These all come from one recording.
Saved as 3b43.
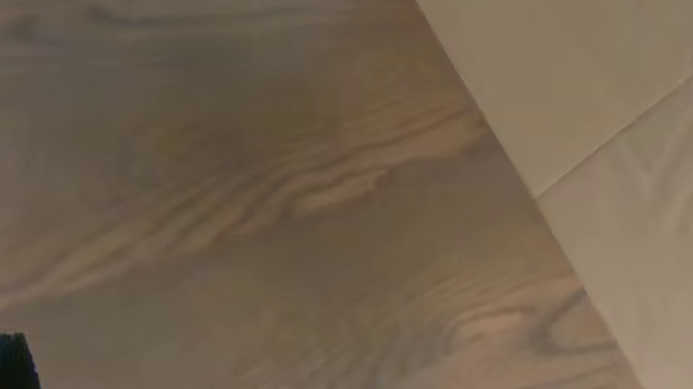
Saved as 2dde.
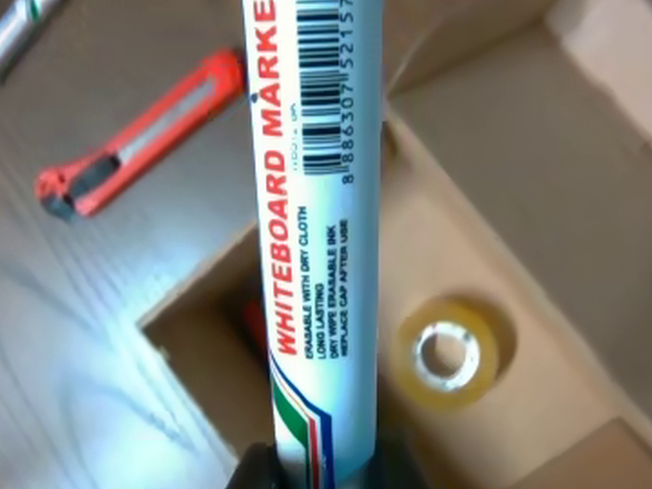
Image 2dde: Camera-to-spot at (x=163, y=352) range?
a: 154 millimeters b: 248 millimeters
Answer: b: 248 millimeters
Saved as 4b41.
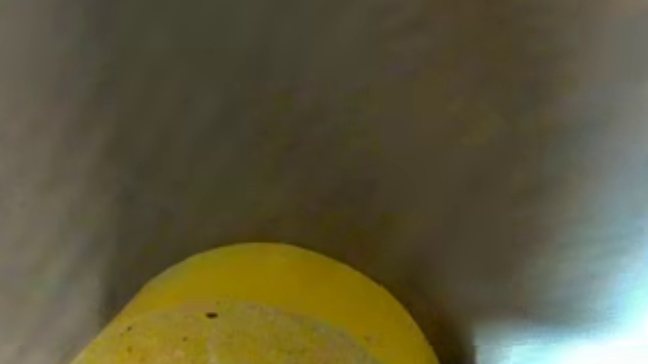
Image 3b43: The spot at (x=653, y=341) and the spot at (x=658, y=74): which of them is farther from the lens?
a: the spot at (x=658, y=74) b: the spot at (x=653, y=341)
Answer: b: the spot at (x=653, y=341)
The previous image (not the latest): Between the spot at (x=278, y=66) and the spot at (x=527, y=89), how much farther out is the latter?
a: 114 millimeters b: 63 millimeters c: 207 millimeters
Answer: c: 207 millimeters
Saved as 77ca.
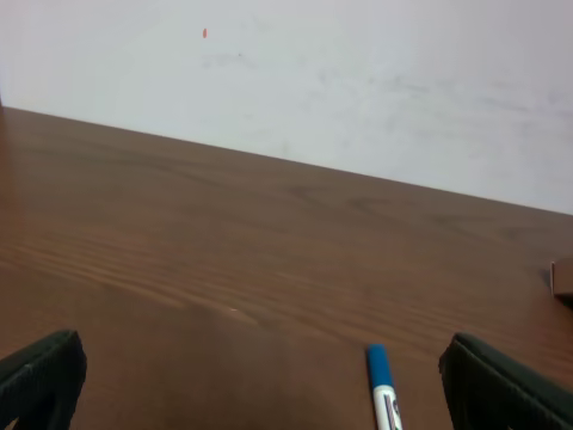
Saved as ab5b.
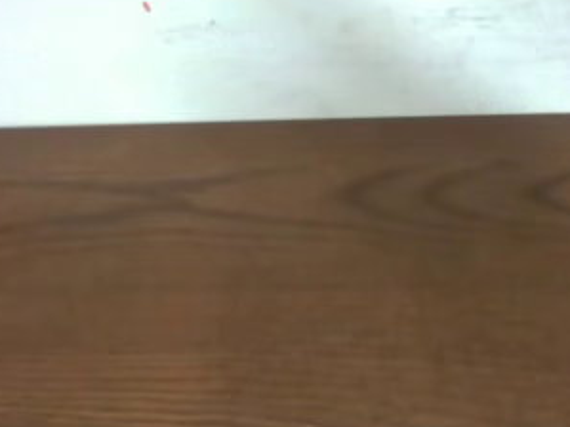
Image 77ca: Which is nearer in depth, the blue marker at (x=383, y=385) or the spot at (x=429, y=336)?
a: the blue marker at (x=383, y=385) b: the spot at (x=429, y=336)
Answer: a: the blue marker at (x=383, y=385)
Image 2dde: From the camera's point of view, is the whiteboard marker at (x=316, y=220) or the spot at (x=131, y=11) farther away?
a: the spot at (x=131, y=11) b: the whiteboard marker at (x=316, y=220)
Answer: a: the spot at (x=131, y=11)
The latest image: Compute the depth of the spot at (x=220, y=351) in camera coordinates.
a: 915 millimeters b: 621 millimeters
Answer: b: 621 millimeters
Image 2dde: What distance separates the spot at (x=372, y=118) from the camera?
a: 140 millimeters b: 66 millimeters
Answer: b: 66 millimeters
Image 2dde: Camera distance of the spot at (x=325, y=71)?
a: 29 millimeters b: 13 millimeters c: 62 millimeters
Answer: c: 62 millimeters
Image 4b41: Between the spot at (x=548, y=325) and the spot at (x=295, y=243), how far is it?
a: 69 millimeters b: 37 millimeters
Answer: b: 37 millimeters
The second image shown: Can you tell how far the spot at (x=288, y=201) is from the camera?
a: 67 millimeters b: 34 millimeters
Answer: a: 67 millimeters
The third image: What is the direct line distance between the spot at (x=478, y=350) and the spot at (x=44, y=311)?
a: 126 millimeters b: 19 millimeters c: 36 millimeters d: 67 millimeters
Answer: d: 67 millimeters
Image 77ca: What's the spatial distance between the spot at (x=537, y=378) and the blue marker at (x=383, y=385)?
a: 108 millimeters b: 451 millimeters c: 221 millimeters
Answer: c: 221 millimeters
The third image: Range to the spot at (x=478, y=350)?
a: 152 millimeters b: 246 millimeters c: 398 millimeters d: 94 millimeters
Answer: d: 94 millimeters
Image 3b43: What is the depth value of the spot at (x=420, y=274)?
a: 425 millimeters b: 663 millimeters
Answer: b: 663 millimeters
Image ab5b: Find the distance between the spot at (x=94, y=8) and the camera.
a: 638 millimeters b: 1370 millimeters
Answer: a: 638 millimeters
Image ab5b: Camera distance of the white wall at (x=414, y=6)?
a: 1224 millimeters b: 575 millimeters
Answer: b: 575 millimeters
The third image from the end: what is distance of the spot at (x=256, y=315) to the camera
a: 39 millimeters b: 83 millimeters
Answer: b: 83 millimeters
